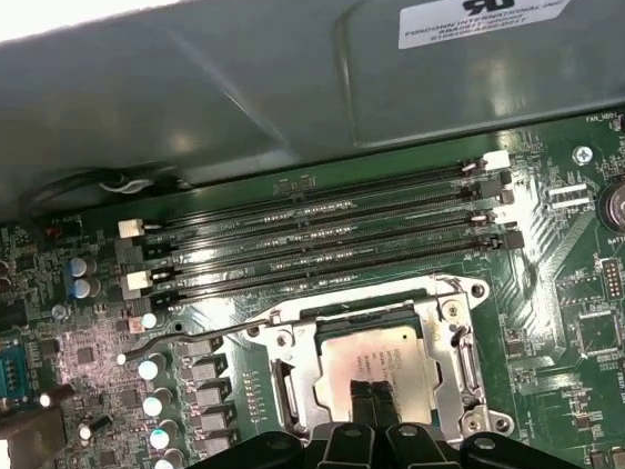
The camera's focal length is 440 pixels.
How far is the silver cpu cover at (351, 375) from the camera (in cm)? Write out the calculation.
True span ≈ 8.2 cm
Edges: (274, 390), (476, 353)
Span in pixels = √((476 - 274)² + (390 - 353)²) = 205 px
Distance from the camera = focal length × true span / span in pixels = 440 × 8.2 / 205 = 17.6 cm
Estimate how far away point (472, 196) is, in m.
0.175
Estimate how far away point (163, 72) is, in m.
0.079
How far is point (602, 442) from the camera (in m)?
0.177
